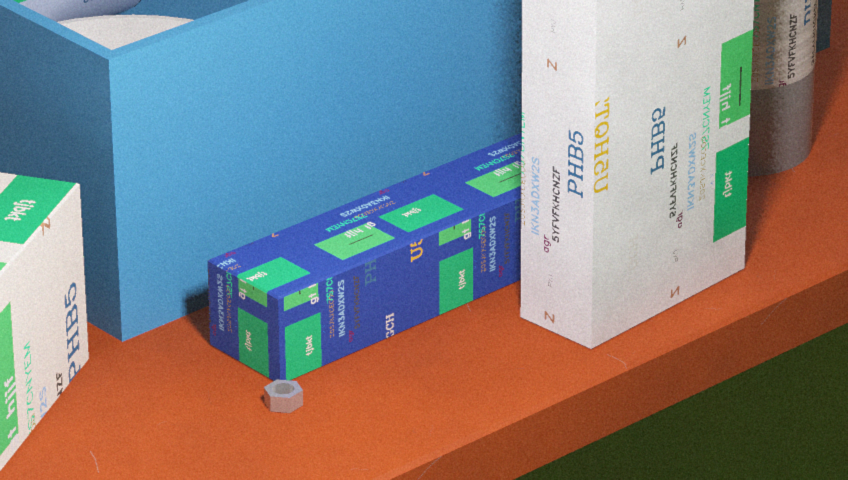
The nut near (283,396) and the box near (371,266) are 0.07 m apart.
The range from the camera to the surface at (277,446) is 1.44 m.
The distance separating the surface at (206,196) and the surface at (742,20) is roughly 0.22 m.
The depth of the box near (371,266) is 1.49 m.
Between the surface at (489,220) and the surface at (684,48), the distance is 0.11 m.
In this image, the depth of the nut near (283,396) is roughly 1.46 m.
Relative to the camera, the surface at (742,20) sits at a depth of 1.50 m.
